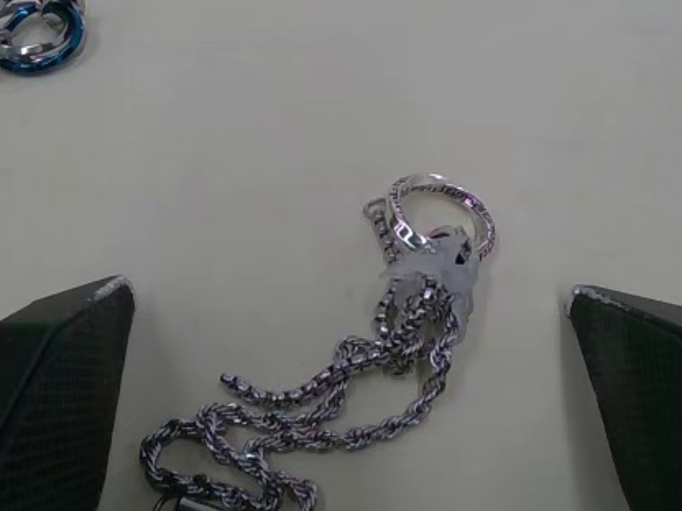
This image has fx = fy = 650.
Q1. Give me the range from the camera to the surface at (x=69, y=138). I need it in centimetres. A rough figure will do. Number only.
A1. 12

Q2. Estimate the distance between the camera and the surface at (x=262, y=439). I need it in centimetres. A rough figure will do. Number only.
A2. 9

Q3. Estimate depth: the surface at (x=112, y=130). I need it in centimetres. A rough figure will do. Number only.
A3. 12

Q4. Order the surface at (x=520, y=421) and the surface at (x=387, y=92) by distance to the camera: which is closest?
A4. surface at (x=520, y=421)

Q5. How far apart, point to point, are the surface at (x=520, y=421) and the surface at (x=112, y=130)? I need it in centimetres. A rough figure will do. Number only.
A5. 9

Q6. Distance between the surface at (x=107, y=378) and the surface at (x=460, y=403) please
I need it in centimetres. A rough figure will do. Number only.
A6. 5

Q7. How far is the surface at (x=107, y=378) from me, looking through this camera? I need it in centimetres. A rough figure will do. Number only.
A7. 9

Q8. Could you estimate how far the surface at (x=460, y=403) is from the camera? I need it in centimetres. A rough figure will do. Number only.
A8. 9

